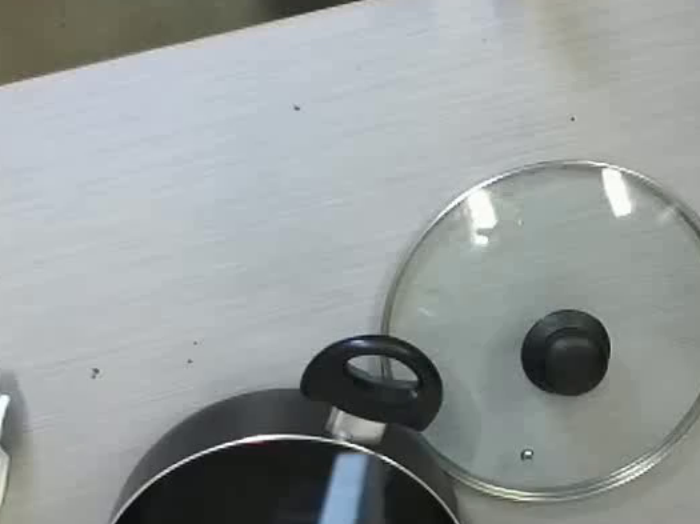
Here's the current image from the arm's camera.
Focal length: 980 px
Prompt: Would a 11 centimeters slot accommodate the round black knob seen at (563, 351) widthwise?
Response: yes

